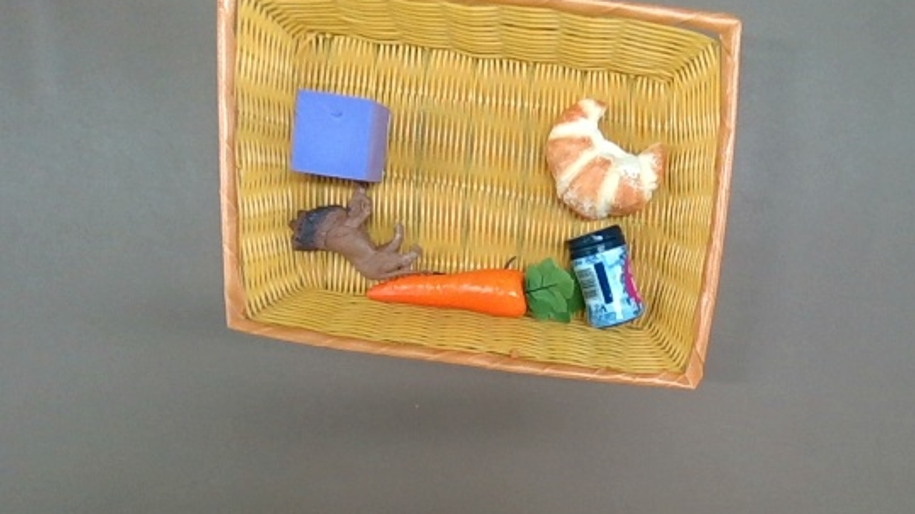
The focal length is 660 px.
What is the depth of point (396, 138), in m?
0.57
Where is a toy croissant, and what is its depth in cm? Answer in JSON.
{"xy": [605, 180], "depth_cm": 52.2}
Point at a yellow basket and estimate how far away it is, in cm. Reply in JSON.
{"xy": [472, 65], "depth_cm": 55.2}
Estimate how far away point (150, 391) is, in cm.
61.7
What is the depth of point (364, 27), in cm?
53.3
